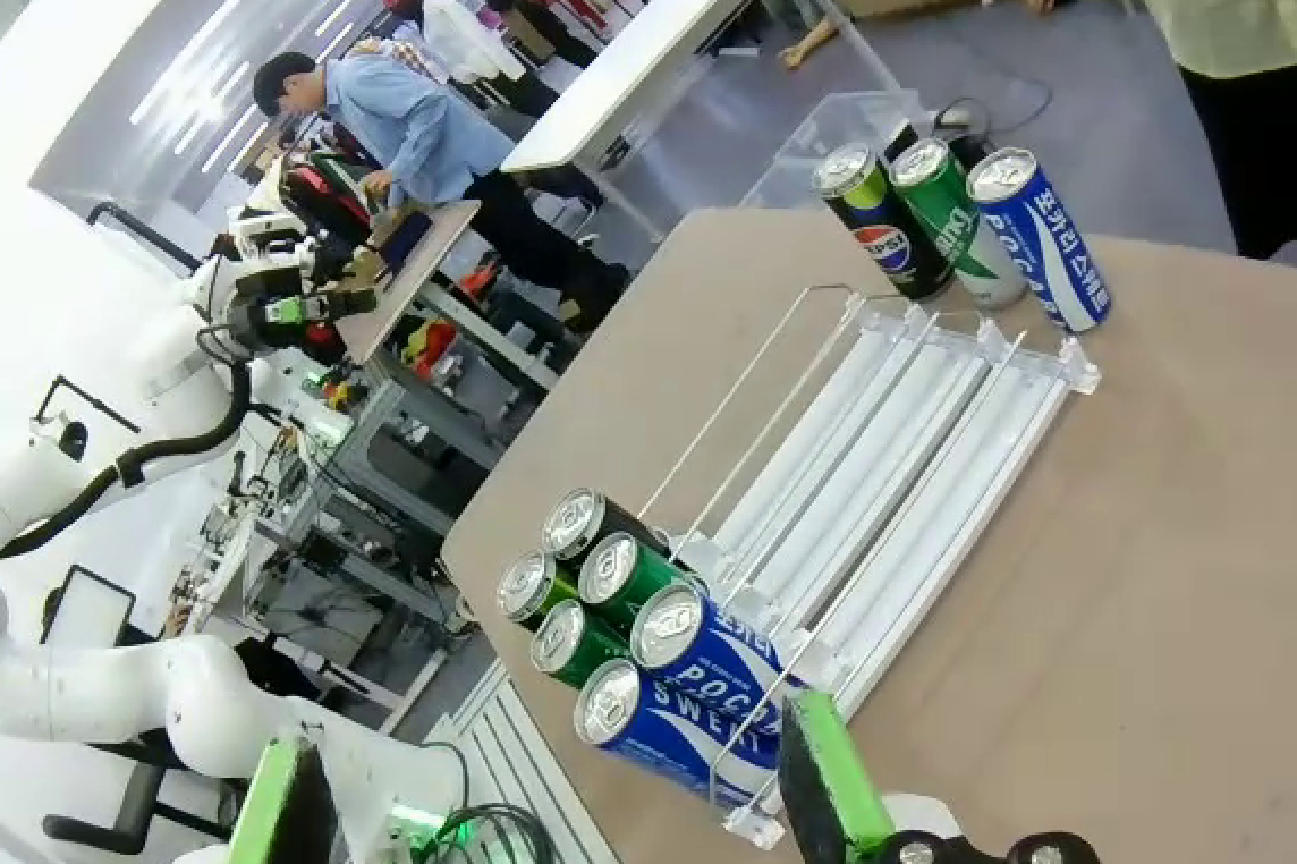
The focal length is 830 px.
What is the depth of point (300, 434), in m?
2.638
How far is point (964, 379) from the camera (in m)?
0.558
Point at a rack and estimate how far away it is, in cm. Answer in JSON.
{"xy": [833, 549], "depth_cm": 57.4}
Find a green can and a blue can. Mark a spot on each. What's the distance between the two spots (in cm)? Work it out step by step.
Green can: at (572, 645), depth ≈ 50.8 cm
Blue can: at (688, 645), depth ≈ 43.1 cm
Difference in the image plane ≈ 6.6 cm
Depth difference = 50.8 - 43.1 = 7.7 cm
Straight-line distance = √(difference in the image plane² + depth difference²) = √(6.6² + 7.7²) = 10.1 cm
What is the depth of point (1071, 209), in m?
1.725
